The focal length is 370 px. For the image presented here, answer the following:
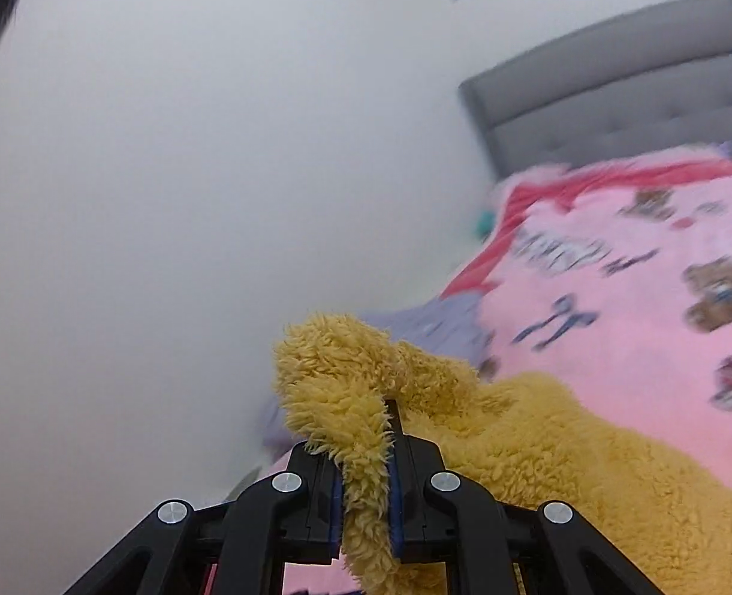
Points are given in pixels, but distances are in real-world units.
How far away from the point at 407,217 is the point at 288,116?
21.68 inches

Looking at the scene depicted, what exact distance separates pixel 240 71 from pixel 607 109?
4.631 feet

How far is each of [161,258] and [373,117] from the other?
0.913 m

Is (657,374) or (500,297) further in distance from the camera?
(500,297)

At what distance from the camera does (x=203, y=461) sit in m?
0.798

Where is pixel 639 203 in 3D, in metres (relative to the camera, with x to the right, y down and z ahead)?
(0.862, -0.316, 0.905)

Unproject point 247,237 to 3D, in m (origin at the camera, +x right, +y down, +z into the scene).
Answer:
(-0.313, -0.161, 0.937)

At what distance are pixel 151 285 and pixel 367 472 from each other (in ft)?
2.844

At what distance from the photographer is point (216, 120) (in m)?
0.899

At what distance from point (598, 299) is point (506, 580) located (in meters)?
0.779

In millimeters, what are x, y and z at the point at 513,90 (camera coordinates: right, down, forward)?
(694, -992, 1458)

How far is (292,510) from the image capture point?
0.066 m

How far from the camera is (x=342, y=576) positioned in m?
0.400

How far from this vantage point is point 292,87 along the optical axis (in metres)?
1.061

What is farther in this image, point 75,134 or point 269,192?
point 269,192

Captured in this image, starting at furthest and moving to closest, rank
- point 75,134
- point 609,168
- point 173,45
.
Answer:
point 609,168, point 173,45, point 75,134

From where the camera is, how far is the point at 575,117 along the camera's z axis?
4.230 feet

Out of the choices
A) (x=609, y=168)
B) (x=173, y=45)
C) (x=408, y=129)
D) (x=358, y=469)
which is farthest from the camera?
(x=408, y=129)

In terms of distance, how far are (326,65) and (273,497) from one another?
4.643 feet

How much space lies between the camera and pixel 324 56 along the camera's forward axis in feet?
3.792

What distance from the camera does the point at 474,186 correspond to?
63.96 inches

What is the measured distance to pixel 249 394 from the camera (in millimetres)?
898
